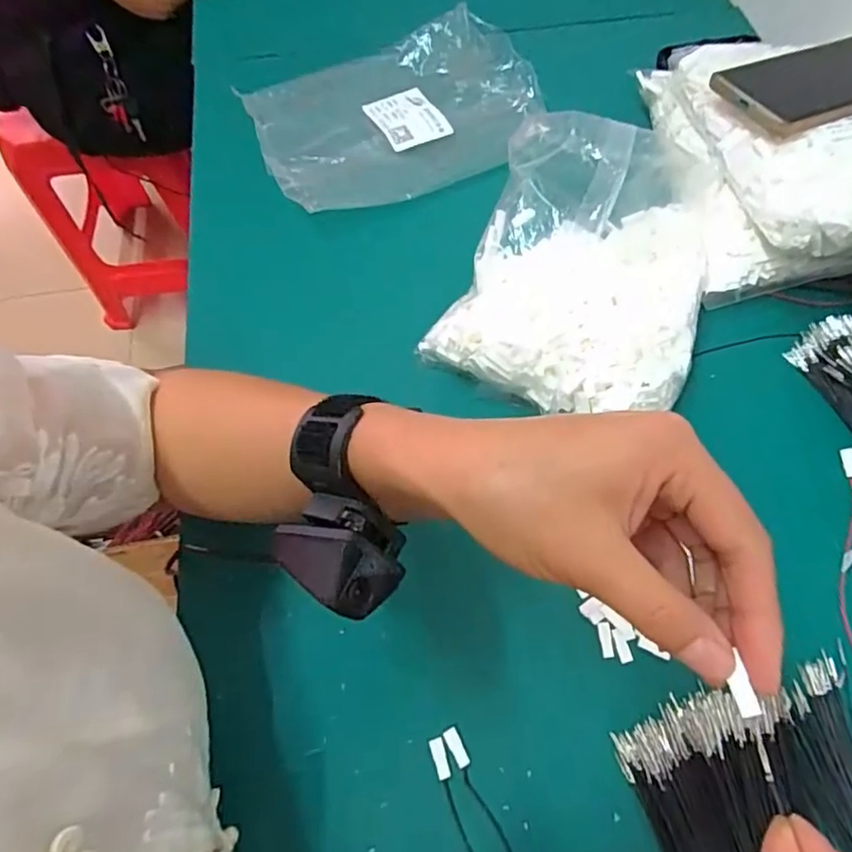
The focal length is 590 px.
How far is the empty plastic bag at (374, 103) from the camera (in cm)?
53.3
